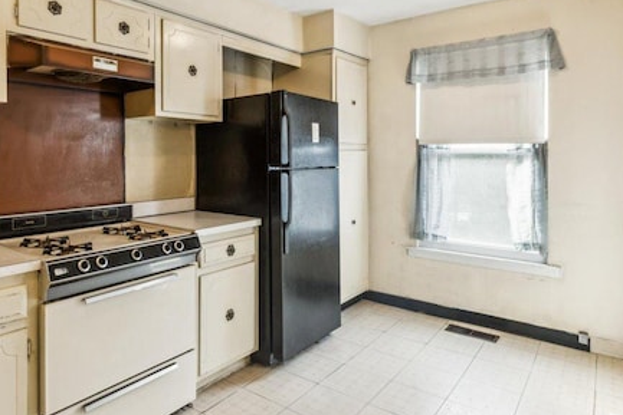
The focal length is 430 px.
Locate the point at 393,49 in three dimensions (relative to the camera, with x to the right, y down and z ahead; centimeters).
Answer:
(73, -144, 386)

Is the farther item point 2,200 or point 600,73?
point 600,73

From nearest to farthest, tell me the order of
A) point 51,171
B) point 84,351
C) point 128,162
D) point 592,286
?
point 84,351, point 51,171, point 128,162, point 592,286

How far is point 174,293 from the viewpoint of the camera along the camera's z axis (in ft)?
7.24

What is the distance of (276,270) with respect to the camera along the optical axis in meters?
2.80

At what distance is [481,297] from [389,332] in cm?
81

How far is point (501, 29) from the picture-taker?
11.1 ft

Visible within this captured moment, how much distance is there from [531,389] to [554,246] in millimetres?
1098

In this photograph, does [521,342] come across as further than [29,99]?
Yes

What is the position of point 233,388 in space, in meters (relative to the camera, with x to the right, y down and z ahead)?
(-0.48, 1.08, 2.61)

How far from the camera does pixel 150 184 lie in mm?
2807

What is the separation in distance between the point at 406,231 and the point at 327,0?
82.4 inches

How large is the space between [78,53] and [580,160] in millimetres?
3296

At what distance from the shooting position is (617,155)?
307 centimetres

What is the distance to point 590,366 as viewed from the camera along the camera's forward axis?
121 inches

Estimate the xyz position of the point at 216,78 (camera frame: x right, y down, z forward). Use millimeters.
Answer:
(-658, -891, 2807)

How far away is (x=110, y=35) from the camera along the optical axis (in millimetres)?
2144

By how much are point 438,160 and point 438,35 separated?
1058mm

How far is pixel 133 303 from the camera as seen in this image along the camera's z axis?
6.52 ft

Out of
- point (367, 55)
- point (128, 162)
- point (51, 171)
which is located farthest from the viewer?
point (367, 55)

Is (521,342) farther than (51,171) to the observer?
Yes

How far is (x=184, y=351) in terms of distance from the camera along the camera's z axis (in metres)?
2.29

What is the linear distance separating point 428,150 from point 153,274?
2.59 m
